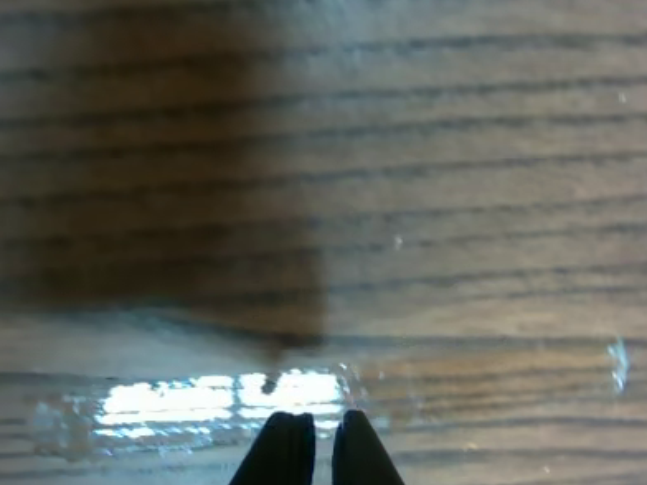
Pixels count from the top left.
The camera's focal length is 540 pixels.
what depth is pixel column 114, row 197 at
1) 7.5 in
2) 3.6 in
2

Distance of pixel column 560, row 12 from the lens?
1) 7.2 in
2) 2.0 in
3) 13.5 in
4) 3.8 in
4

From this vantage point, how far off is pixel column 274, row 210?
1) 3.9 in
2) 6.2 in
1

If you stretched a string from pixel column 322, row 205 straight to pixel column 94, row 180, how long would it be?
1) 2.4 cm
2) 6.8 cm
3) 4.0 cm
3

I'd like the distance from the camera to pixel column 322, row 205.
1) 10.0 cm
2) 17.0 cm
1

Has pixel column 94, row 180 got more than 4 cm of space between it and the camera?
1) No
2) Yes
2

